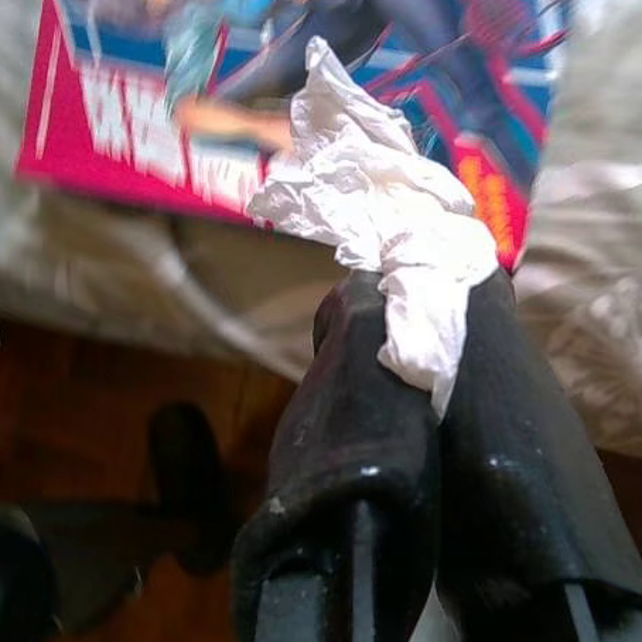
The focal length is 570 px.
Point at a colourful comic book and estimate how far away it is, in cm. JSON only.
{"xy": [164, 88], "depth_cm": 22.5}
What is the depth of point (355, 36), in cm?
22.1
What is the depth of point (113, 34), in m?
0.225
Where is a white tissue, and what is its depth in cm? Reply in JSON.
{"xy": [355, 188], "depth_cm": 9.2}
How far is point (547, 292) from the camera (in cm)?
24.2
